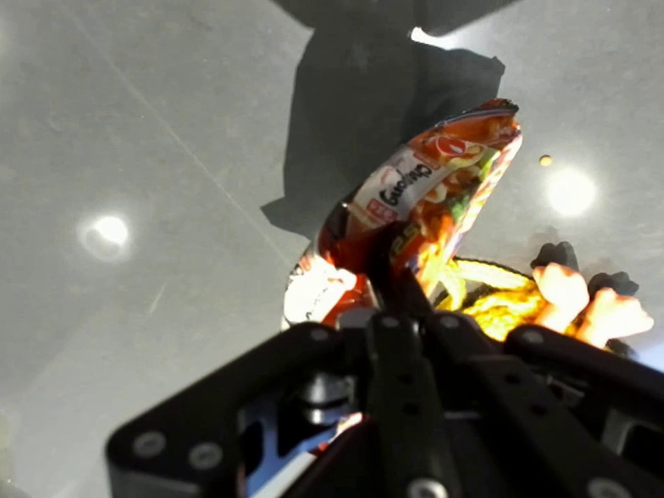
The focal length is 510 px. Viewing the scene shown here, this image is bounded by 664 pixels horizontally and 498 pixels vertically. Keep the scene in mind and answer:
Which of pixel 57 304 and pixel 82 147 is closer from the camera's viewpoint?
pixel 82 147

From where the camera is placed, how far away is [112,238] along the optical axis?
35.6cm

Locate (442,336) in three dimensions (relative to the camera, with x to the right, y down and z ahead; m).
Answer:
(0.027, 0.021, 0.125)

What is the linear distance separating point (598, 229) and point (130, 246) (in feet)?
1.020

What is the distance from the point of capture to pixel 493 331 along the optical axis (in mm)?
336

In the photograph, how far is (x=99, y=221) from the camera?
34.8 cm

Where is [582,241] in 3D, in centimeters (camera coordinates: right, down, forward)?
(15.6, -0.5, 32.7)

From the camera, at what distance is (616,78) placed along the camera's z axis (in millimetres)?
266

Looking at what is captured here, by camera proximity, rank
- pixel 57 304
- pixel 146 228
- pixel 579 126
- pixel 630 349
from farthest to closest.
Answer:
pixel 57 304 → pixel 630 349 → pixel 146 228 → pixel 579 126

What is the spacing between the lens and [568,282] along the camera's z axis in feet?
1.035

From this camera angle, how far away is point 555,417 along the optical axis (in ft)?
0.295

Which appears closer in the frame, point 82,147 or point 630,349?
point 82,147

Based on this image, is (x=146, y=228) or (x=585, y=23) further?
(x=146, y=228)

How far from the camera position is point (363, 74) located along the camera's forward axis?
273mm

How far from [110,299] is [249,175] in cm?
17.0

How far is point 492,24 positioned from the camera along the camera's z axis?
0.255 metres

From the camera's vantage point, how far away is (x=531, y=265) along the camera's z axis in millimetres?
341

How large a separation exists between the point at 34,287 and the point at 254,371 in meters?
0.364

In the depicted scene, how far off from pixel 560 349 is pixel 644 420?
2.1 cm

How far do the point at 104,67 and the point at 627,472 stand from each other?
0.300 meters

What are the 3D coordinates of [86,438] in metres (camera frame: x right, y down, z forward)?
(-0.260, 0.201, 0.523)

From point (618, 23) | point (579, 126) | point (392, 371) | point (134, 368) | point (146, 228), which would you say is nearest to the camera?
point (392, 371)

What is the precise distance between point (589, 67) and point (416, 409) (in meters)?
0.240
